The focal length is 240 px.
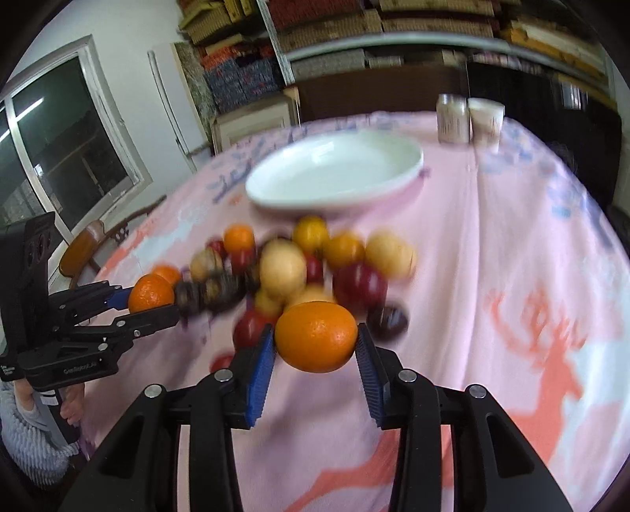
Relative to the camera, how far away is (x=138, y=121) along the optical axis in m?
0.900

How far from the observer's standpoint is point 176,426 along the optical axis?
57 mm

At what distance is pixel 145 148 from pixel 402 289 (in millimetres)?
1513

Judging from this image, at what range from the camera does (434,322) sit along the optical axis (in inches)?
6.25

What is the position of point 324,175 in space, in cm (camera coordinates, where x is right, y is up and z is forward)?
(1.2, 14.3, 35.2)

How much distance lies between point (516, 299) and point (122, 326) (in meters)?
0.291

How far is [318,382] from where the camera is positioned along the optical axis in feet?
0.504

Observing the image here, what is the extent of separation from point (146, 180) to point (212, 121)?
58.7 cm

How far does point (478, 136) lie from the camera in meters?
0.317

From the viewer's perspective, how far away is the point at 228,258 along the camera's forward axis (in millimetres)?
276

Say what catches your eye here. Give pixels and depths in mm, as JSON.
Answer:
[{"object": "orange fruit", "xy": [316, 337], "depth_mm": 102}]

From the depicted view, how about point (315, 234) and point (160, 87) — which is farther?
point (160, 87)

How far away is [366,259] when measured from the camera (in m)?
0.194

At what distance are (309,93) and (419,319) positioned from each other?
129.1 cm

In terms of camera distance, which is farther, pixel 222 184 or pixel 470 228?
pixel 222 184

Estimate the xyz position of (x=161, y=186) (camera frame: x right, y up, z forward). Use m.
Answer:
(-0.926, 0.492, 1.176)

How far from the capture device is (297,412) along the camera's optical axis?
140mm

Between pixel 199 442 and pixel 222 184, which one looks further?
pixel 222 184
